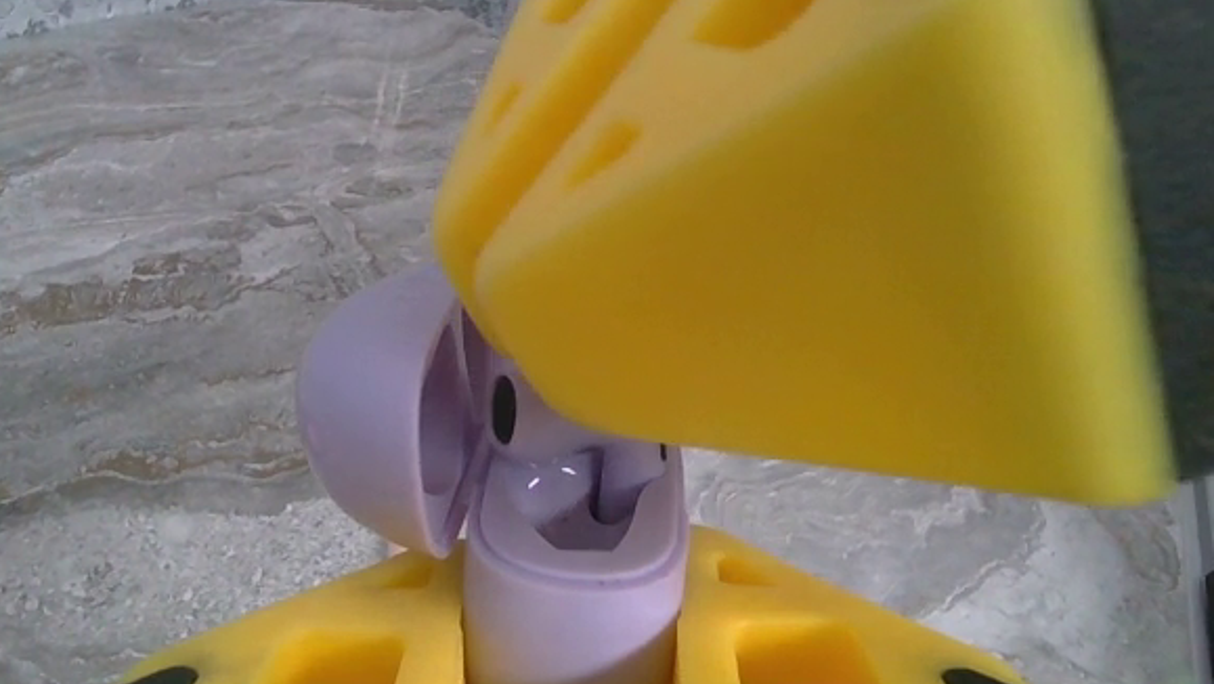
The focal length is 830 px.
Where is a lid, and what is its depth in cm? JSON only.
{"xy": [391, 380], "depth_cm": 6.8}
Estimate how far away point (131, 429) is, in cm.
31.8
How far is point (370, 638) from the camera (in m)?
0.068
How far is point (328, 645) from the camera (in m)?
0.068
